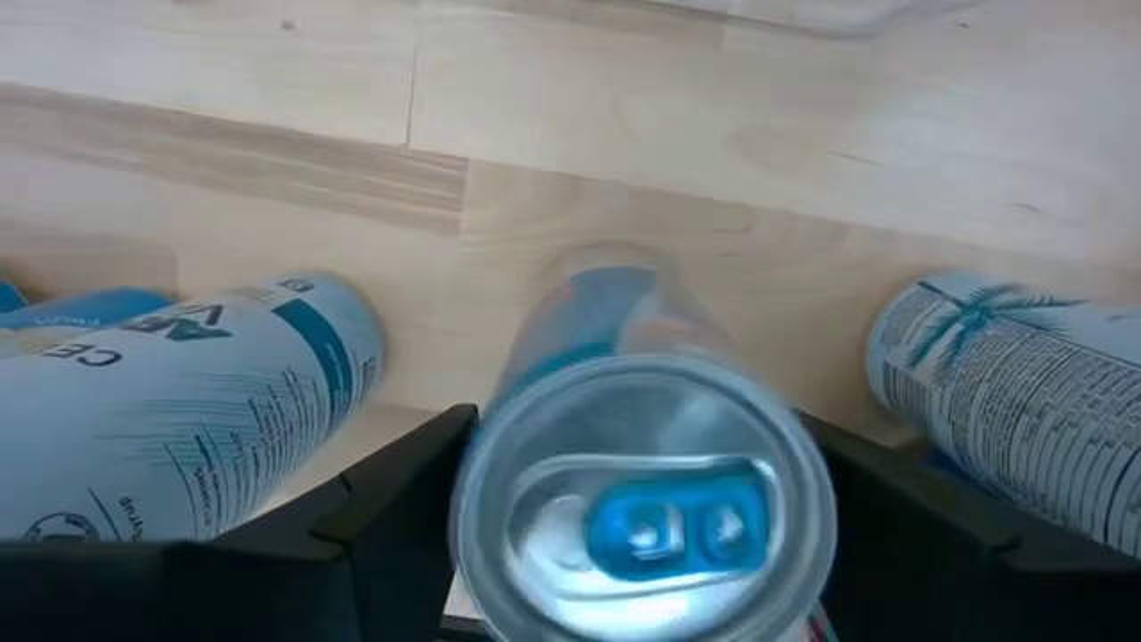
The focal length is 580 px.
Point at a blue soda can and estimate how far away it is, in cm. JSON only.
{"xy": [644, 502], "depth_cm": 7.9}
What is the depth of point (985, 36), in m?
0.181
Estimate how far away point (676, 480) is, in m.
0.081
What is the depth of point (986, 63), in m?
0.183
